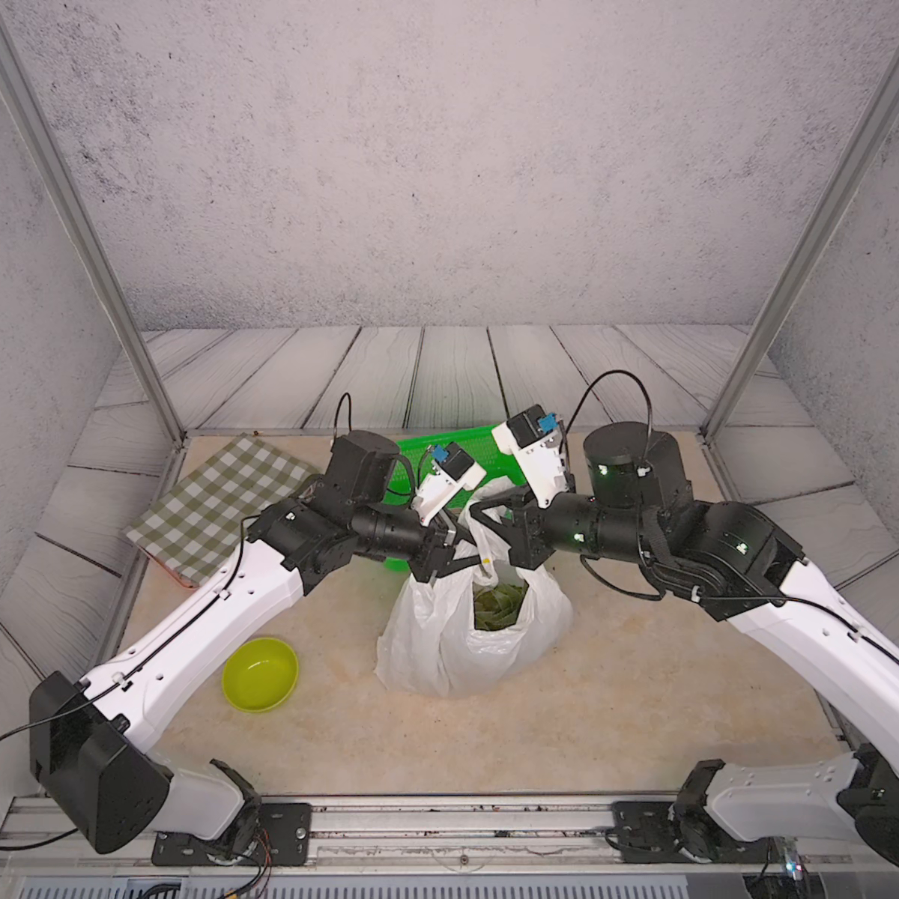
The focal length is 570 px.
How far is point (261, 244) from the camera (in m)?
0.958
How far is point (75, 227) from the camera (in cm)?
89.4
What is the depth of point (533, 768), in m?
0.809
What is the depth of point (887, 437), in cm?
81.4
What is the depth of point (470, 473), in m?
0.615
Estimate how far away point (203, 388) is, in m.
1.191
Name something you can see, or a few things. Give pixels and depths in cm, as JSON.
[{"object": "aluminium base rail", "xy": [571, 834], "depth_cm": 76.0}]
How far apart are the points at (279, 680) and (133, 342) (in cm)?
68.2
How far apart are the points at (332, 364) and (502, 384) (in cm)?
35.5
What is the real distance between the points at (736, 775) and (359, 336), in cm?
89.1
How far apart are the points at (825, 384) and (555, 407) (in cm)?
47.3
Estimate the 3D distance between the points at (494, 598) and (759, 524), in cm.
40.3
